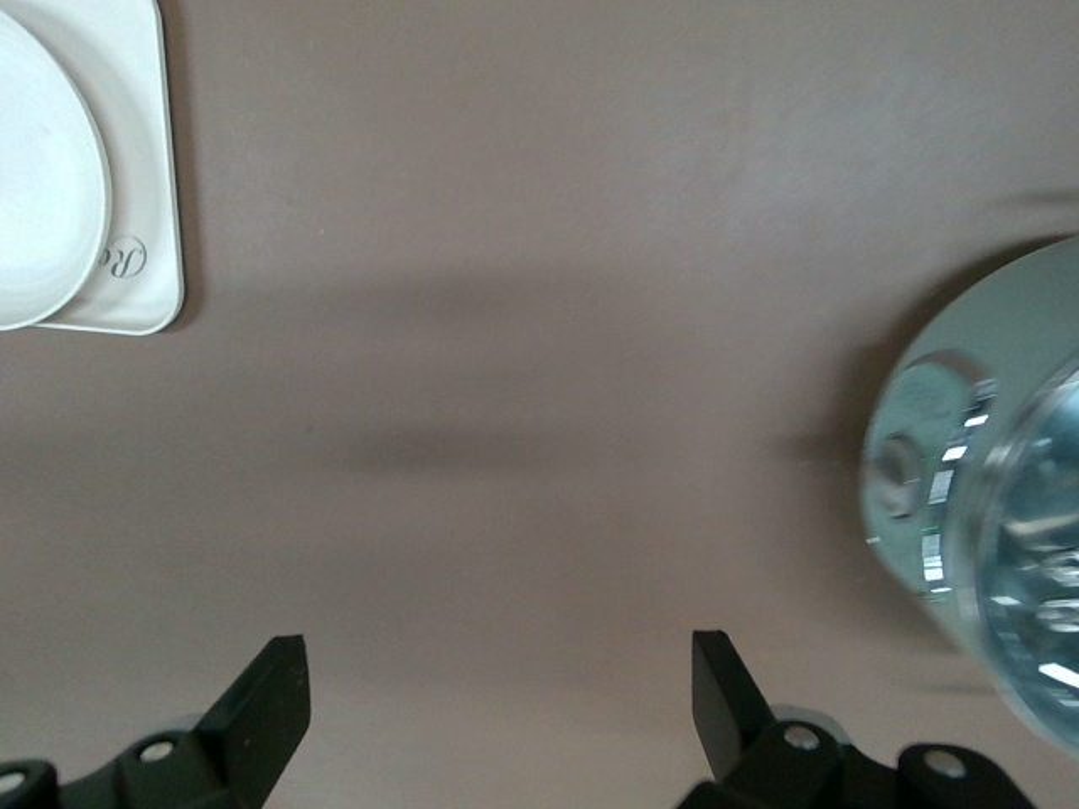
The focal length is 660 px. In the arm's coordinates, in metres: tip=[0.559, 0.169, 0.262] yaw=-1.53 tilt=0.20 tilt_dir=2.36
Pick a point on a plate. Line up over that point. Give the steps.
Plate: pixel (54, 164)
Going straight down, the gripper lands at: (580, 401)
Error right in the picture ≈ -0.332 m
Error up in the picture ≈ 0.151 m
Picture right, in the arm's axes = (cos(yaw), sin(yaw)) = (cos(-1.53), sin(-1.53)) = (0.041, -0.999)
Picture up, in the arm's axes = (-sin(yaw), cos(yaw)) = (0.999, 0.041)
Move = error right × picture right + error up × picture up = -0.332 × (0.041, -0.999) + 0.151 × (0.999, 0.041) = (0.137, 0.338) m
Target = tip + move = (0.559, 0.169) + (0.137, 0.338) = (0.696, 0.507) m
Distance to move = √(0.137² + 0.338²) = 0.365 m
Lined up before the move (within 0.02 m)? 0.365 ≥ 0.02, so no
